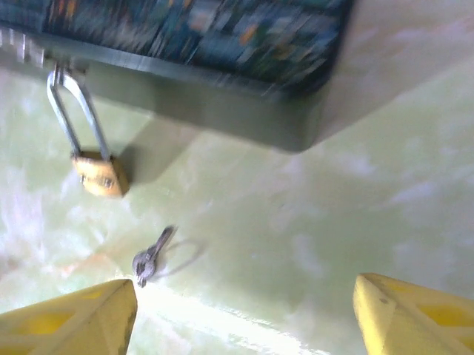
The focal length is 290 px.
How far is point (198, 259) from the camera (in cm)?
16.8
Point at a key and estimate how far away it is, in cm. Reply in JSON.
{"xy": [144, 264], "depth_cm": 17.3}
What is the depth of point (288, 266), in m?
0.16
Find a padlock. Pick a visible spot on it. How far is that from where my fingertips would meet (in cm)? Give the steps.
Where the fingertips would meet: pixel (244, 290), depth ~ 9.3 cm
Padlock: pixel (101, 171), depth ~ 16.4 cm
Ahead = object depth - fingertip depth = 16.4 - 9.3 = 7.1 cm
Right of the fingertips ~ -8.1 cm
Down from the fingertips ~ -4.0 cm
Straight-line distance = sqrt(ahead**2 + right**2 + down**2) = sqrt(7.1**2 + (-8.1)**2 + (-4.0)**2) = 11.5 cm
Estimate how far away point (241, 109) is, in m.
0.11
